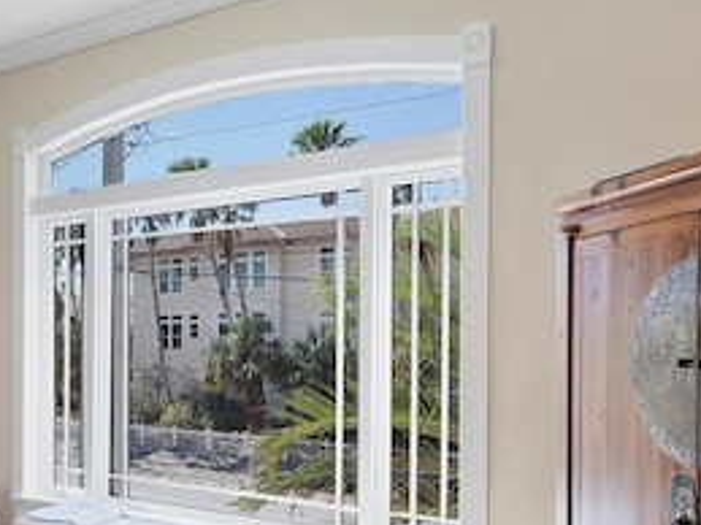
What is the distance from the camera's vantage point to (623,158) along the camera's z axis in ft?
8.94

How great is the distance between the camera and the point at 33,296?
4.11 meters

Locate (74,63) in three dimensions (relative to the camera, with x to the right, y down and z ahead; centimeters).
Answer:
(-137, -97, 403)

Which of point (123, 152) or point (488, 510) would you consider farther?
point (123, 152)

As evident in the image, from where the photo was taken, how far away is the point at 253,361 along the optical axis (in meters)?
3.63

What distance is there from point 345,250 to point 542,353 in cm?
93

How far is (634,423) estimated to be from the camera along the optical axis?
203cm

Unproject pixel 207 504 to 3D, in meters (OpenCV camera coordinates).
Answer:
(-0.66, 1.10, 3.65)

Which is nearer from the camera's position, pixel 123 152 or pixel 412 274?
pixel 412 274

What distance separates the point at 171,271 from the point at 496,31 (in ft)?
5.89

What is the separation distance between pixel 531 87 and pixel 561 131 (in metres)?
0.18

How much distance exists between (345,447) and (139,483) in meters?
1.17

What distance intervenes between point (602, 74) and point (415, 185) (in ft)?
2.42

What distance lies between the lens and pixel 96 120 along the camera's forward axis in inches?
154

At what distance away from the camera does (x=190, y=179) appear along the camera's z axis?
12.0 feet

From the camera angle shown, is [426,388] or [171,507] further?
[171,507]

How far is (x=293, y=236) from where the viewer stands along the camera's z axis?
3513mm

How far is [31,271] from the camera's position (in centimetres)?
411

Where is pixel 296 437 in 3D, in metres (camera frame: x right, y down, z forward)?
(-0.24, 0.74, 3.46)

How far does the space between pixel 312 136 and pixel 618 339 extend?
1687 millimetres

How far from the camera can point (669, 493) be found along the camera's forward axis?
6.28 ft
